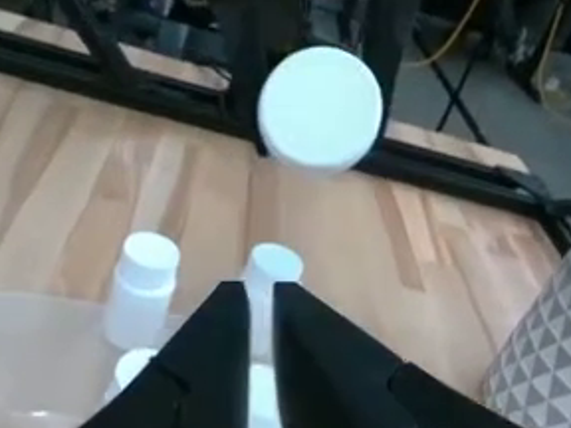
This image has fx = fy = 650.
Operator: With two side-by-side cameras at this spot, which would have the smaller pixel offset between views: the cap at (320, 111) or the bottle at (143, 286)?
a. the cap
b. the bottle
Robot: b
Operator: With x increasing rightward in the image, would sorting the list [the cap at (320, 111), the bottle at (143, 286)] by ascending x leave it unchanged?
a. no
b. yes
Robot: a
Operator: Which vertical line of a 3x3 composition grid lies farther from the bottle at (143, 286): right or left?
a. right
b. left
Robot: a
